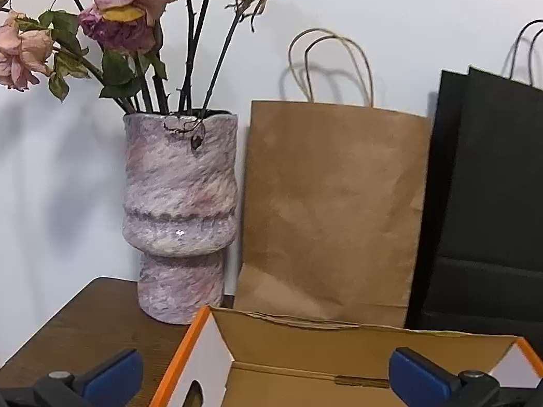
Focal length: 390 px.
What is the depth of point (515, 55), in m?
0.37
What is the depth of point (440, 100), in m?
0.38
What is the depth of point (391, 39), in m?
0.39
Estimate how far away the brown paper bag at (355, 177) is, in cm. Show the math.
Actual size ≈ 20.4 cm
Opposite edges: (246, 167), (424, 184)
Size in pixels = √((424 - 246)² + (184 - 167)²) = 179 px
Depth = focal length × actual size / size in pixels = 390 × 20.4 / 179 = 44.4 cm
